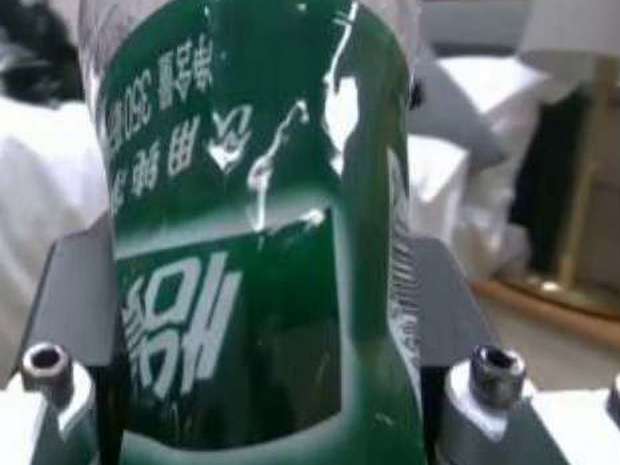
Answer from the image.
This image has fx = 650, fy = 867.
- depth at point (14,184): 0.71 m.
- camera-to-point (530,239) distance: 1.52 m.
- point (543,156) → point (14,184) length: 1.16 m.
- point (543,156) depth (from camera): 1.51 m.
